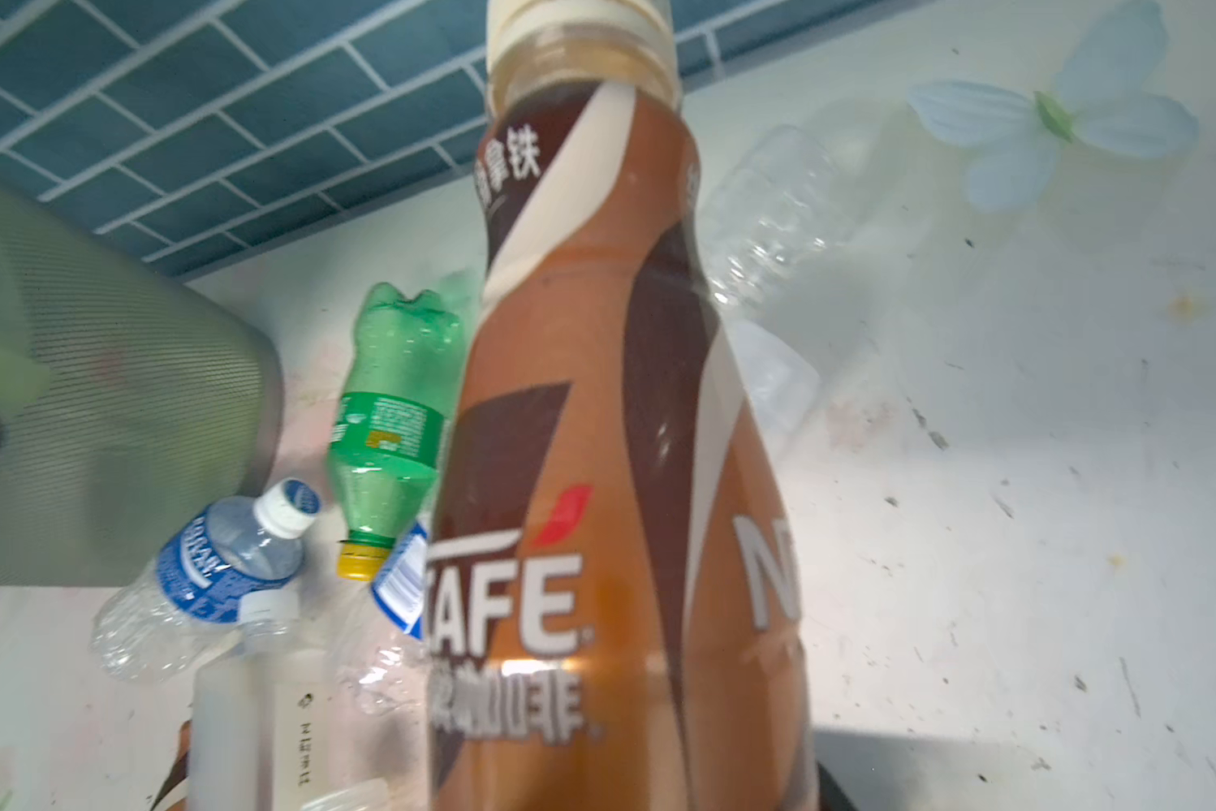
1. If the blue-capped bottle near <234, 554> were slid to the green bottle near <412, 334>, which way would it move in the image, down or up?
up
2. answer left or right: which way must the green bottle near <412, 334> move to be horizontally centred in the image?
right
